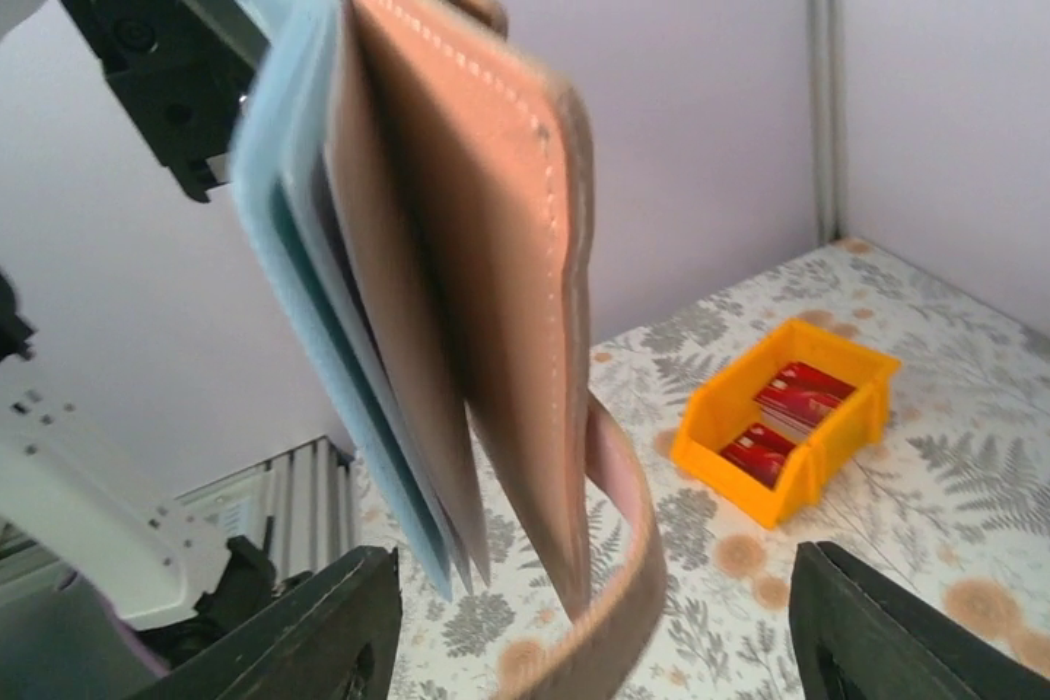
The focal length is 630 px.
Prompt: Do you think the orange tray at [721, 411] is narrow enough for the gripper fingers if they open to 6 centimeters?
a. No
b. Yes
Response: a

Prompt: compared to the orange tray at [721, 411], is the tan card holder at [460, 130] closer to or farther from the camera?
a. farther
b. closer
Response: b

Prompt: To reach the orange tray at [721, 411], which way would the tan card holder at [460, 130] need to slide across the image, right or left?
a. left
b. right
Response: b

Prompt: For reaching the orange tray at [721, 411], does the tan card holder at [460, 130] go up or down in the picture?
a. down
b. up
Response: a

